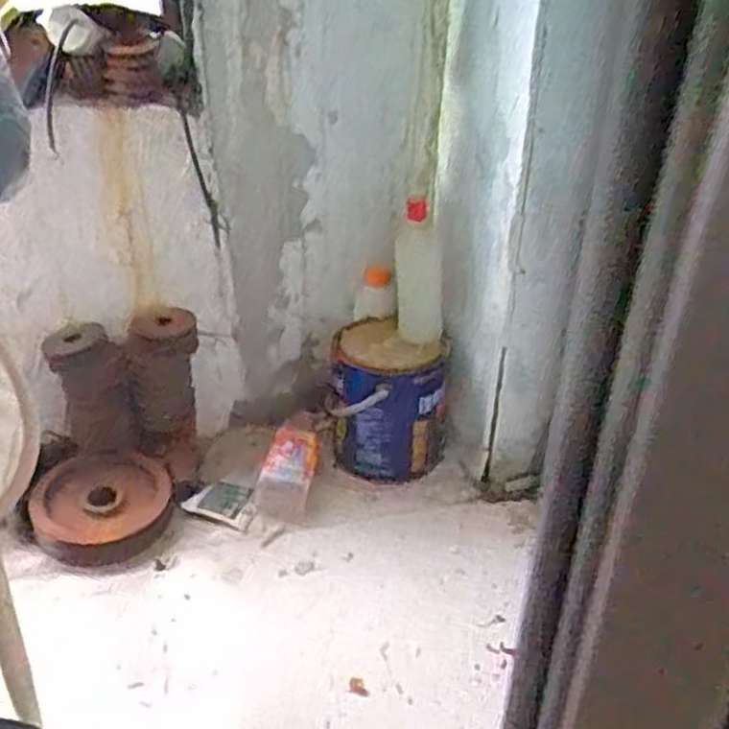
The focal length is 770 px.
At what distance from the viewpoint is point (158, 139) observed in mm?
945

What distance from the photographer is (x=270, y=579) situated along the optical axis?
91.8 cm

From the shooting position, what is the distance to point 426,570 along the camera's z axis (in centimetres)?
93.2

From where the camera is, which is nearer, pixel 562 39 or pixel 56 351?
pixel 562 39

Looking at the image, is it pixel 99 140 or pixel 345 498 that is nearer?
pixel 99 140

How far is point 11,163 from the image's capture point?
0.637m

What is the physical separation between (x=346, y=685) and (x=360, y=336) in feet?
1.484

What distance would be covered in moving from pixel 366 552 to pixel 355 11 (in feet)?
2.229

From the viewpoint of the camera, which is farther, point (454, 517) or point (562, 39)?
point (454, 517)

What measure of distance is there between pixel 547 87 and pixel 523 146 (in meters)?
0.070

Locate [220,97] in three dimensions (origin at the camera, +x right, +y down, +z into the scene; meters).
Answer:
(-0.178, -0.329, 0.947)

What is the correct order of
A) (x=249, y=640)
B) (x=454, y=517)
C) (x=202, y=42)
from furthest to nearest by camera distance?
(x=454, y=517), (x=202, y=42), (x=249, y=640)

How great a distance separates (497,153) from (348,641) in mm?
597

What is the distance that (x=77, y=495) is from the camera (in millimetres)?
964

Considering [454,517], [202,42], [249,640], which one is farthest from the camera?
[454,517]

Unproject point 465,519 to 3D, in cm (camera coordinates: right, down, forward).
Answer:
(13.4, 20.5, 101.7)

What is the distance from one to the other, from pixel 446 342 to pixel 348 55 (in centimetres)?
39.7

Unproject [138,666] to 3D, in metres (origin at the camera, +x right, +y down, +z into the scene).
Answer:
(-0.236, 0.316, 0.803)

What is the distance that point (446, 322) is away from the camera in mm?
1063

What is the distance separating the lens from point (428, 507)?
1.041 meters

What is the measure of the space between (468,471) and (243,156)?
524mm

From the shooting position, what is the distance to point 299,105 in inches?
38.41

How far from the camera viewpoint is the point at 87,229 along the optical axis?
0.975 metres
